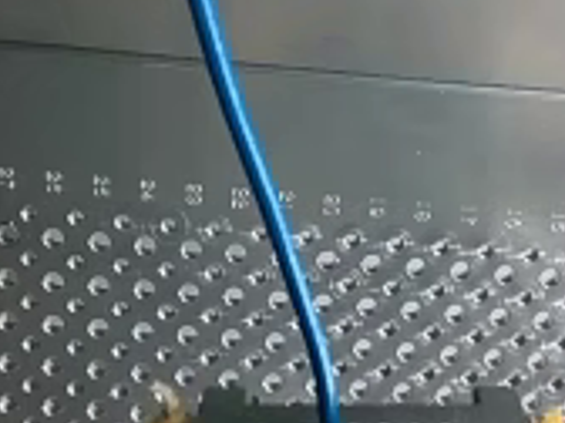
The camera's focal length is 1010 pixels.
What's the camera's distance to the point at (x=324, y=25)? roughly 0.425 m
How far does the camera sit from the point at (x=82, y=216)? roughly 0.447 m
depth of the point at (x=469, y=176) roughly 0.435 m
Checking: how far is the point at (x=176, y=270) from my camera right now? roughly 0.450 m
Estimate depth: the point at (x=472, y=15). roughly 0.421 m
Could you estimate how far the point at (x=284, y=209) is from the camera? roughly 0.442 m
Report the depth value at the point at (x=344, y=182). roughly 0.438 m
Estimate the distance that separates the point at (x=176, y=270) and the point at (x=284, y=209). roughly 0.055 m
